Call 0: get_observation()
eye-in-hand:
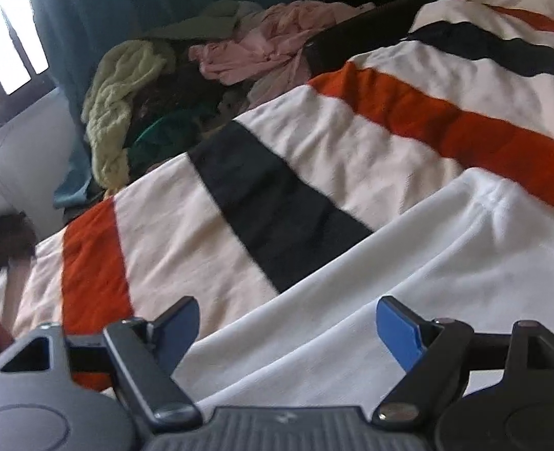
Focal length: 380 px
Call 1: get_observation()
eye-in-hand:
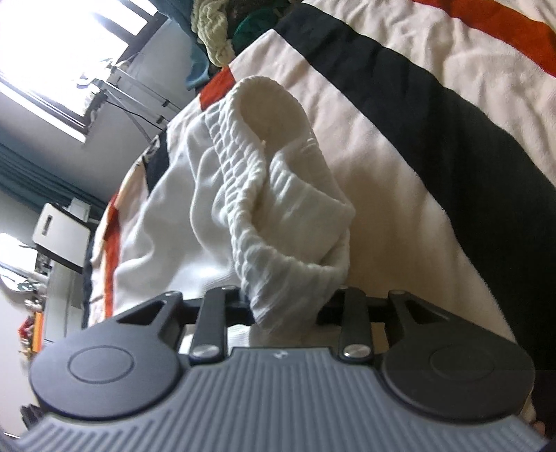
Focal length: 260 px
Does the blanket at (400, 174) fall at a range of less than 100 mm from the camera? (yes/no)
no
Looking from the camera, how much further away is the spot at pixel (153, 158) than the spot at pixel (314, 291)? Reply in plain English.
Seen from the camera, the spot at pixel (153, 158) lies further off than the spot at pixel (314, 291) by about 430 mm.
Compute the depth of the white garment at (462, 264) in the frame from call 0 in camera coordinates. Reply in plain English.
The camera is separated from the white garment at (462, 264) in the frame from call 0 by 223 mm.
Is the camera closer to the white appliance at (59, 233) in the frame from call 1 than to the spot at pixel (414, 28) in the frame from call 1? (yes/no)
no
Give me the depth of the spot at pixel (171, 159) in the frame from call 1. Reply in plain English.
Looking through the camera, the spot at pixel (171, 159) in the frame from call 1 is about 473 mm away.
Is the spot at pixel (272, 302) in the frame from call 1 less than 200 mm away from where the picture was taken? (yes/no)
yes
